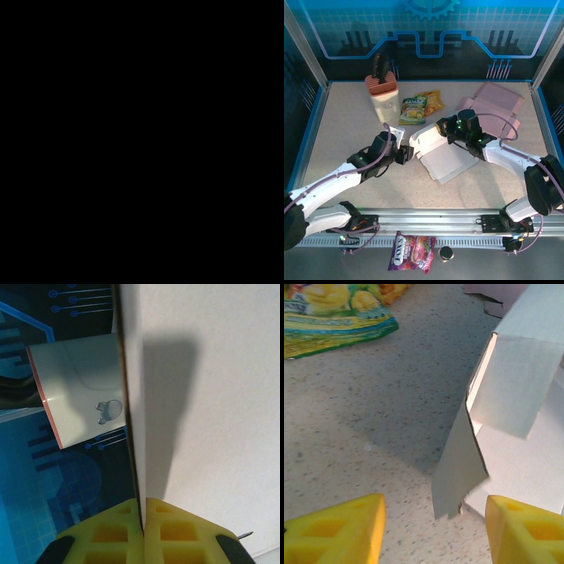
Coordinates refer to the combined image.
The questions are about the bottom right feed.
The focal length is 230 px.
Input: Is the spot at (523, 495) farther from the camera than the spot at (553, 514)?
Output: yes
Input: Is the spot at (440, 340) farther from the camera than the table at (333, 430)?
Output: yes
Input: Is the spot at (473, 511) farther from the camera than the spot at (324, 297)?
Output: no
